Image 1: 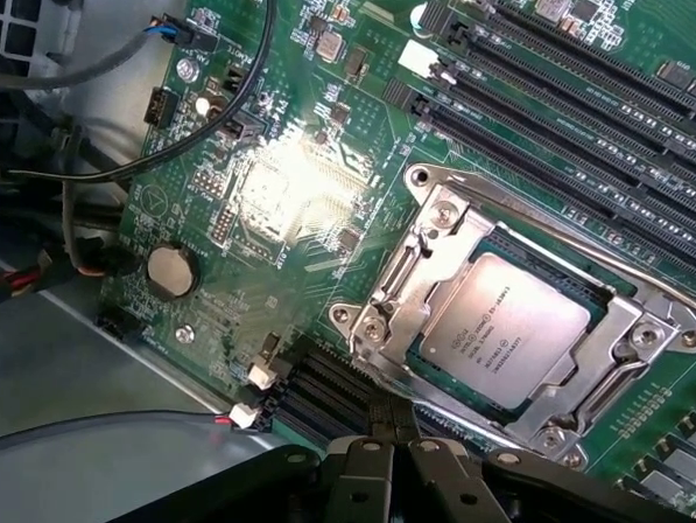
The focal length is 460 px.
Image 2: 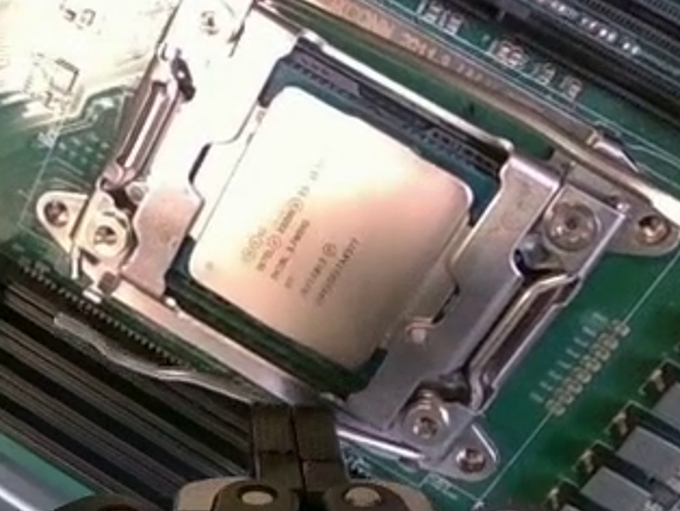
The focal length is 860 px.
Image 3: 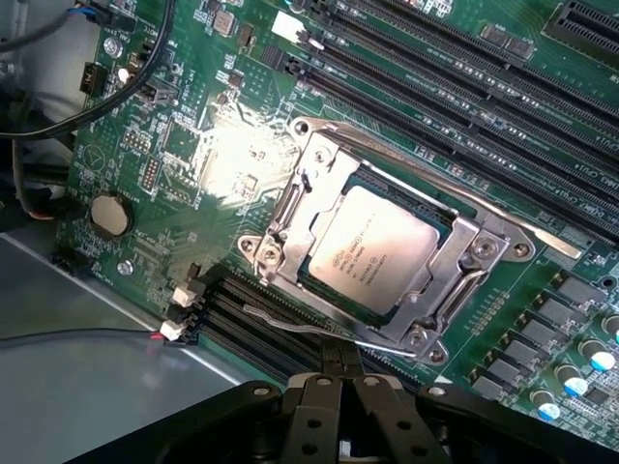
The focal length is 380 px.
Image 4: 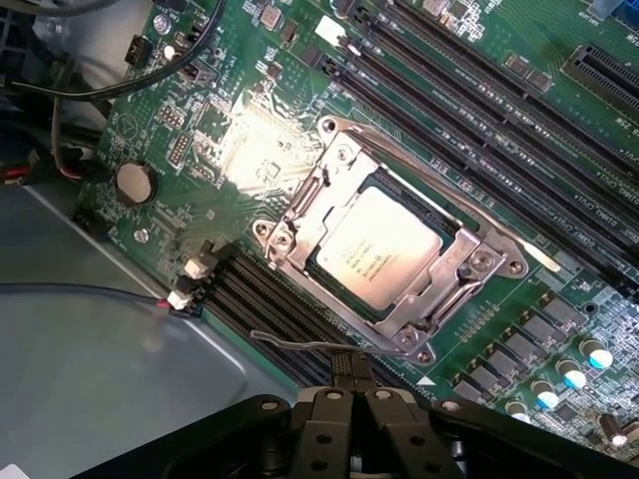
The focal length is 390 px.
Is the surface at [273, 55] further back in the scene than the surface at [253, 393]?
No
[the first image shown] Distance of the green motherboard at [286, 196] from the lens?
15.9 centimeters
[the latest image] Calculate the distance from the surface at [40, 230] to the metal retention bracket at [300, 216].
13.1 centimeters
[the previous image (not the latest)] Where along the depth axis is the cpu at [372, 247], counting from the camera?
14.5 centimeters
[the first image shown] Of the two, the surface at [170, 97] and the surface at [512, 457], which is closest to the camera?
The surface at [512, 457]
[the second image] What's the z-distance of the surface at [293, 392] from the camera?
16.7 centimeters
